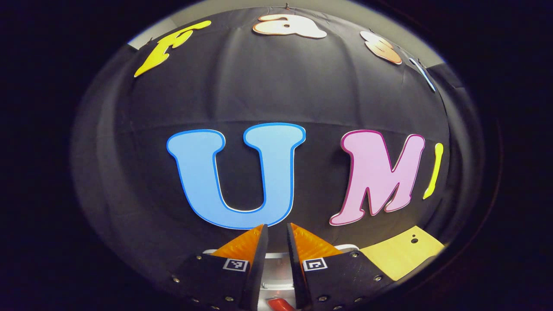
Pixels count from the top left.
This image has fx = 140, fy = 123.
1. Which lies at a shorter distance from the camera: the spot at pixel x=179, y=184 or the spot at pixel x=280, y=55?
The spot at pixel x=280, y=55.
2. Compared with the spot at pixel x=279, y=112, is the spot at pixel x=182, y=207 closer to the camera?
No.
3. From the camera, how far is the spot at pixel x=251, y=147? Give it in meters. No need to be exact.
Approximately 0.29m.
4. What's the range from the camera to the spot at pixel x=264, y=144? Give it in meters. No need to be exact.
Approximately 0.29m.
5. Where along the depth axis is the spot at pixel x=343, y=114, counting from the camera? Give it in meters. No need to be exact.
Approximately 0.28m.
